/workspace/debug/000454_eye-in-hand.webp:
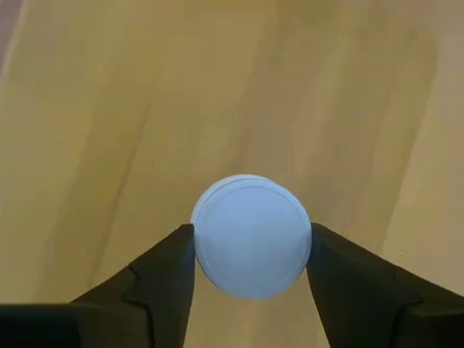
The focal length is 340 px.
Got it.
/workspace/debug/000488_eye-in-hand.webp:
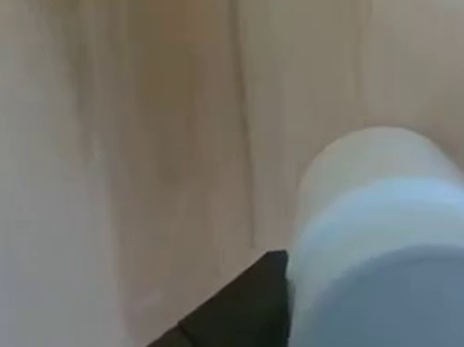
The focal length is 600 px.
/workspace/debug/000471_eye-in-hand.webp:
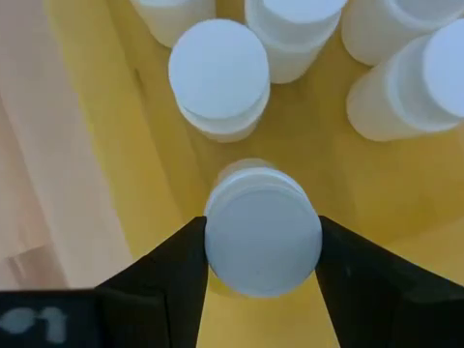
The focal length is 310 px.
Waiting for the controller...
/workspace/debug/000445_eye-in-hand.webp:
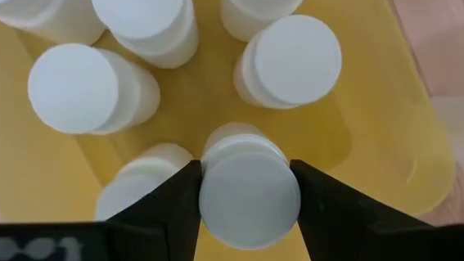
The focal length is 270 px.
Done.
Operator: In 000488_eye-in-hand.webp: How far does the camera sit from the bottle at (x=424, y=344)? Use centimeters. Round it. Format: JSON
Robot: {"estimate_cm": 7}
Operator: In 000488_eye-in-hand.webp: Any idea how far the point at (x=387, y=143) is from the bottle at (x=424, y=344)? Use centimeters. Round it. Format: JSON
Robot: {"estimate_cm": 6}
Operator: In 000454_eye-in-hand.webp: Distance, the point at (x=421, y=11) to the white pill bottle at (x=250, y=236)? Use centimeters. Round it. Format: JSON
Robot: {"estimate_cm": 17}
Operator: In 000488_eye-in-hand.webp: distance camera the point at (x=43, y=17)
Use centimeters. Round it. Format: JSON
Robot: {"estimate_cm": 15}
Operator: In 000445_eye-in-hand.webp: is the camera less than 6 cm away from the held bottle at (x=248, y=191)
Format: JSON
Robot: {"estimate": false}
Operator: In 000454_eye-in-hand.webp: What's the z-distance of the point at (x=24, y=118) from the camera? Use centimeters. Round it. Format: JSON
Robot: {"estimate_cm": 17}
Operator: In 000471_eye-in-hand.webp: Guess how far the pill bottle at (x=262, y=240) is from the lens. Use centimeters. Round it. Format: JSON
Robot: {"estimate_cm": 9}
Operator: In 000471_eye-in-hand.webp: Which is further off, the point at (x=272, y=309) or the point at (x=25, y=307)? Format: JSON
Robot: {"estimate": "point at (x=272, y=309)"}
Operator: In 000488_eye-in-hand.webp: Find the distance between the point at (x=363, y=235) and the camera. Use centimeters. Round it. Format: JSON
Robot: {"estimate_cm": 8}
